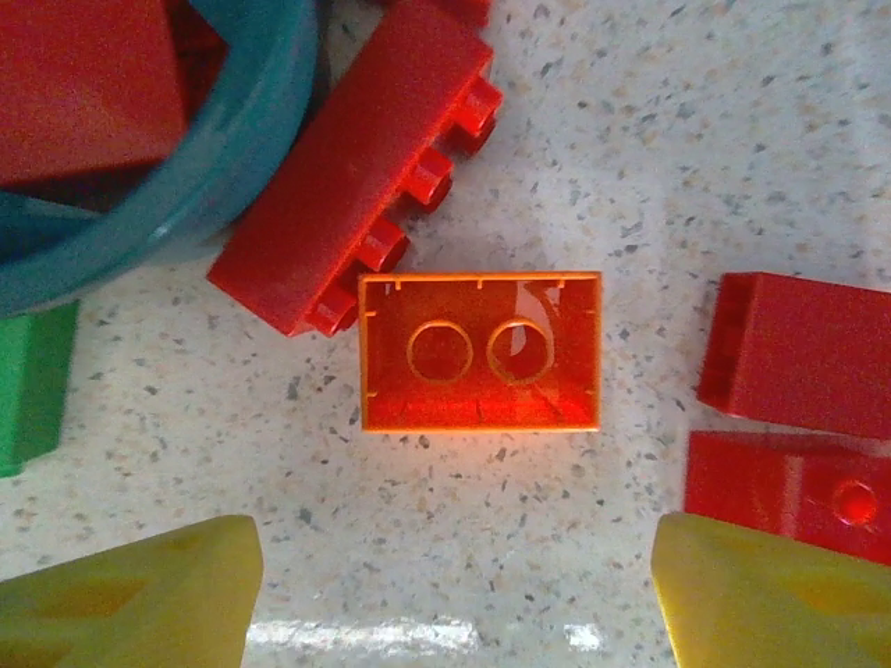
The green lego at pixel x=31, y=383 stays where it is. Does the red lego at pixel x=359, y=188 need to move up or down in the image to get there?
down
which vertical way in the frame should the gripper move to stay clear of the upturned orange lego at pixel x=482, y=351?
down
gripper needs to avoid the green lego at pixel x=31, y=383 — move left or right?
right
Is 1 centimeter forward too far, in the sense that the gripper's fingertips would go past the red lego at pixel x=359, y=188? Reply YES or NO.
NO
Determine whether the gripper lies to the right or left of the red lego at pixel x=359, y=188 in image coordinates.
right
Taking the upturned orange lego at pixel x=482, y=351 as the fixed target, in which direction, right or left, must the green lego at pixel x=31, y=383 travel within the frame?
right
